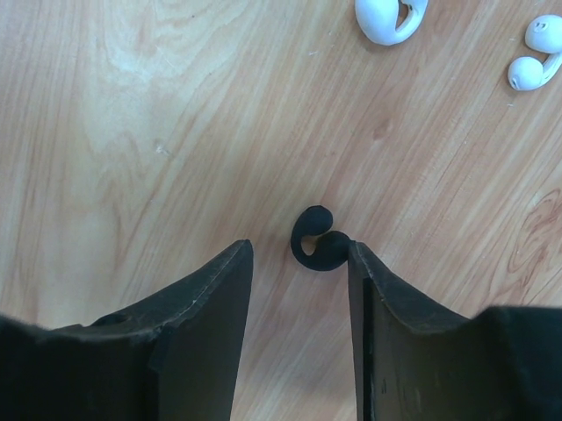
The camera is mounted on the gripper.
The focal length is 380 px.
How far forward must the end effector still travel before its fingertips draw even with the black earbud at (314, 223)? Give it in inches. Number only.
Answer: 0.5
